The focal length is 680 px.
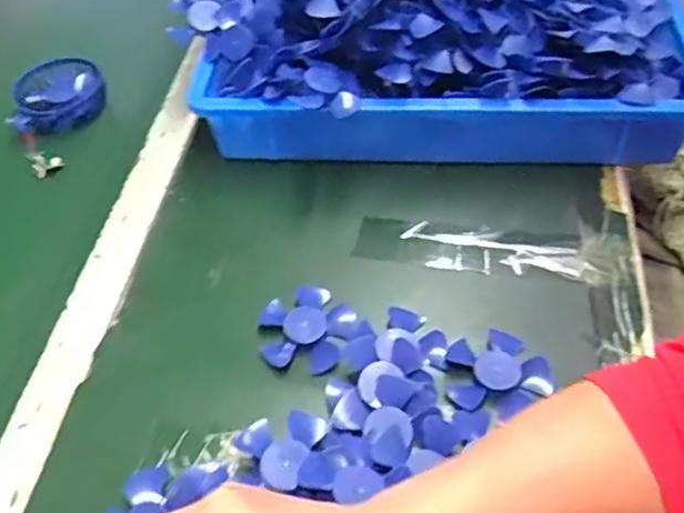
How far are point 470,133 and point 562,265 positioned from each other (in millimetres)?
131

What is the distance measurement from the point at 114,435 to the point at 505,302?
0.296 metres

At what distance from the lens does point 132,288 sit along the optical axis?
21.38 inches

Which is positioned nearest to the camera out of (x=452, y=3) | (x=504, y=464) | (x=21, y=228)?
(x=504, y=464)

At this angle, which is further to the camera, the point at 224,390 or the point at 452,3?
the point at 452,3

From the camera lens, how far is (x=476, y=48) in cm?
54.2

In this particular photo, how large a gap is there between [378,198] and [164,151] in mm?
205

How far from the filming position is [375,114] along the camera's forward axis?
21.53 inches

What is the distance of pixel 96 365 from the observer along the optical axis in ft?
1.642

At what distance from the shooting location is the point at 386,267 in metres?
0.553

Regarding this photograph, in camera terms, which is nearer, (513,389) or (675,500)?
(675,500)

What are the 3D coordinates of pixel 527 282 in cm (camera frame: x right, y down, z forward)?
(14.3, 1.9, 53.1)

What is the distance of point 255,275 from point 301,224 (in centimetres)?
6.0

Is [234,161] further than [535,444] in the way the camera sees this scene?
Yes

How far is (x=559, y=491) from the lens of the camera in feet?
1.058

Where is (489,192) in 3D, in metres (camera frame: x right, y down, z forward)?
(0.126, -0.055, 0.585)

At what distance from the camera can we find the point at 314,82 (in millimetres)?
538

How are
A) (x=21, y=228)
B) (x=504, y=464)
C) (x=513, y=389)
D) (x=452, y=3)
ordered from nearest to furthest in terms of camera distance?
(x=504, y=464), (x=513, y=389), (x=452, y=3), (x=21, y=228)

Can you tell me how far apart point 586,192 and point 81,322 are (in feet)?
1.386

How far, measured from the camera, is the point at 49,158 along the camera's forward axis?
625mm

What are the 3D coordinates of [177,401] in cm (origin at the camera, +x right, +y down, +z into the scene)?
(-11.5, 10.0, 48.3)

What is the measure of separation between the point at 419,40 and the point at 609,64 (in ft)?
0.480

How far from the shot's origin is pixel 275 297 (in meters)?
0.538
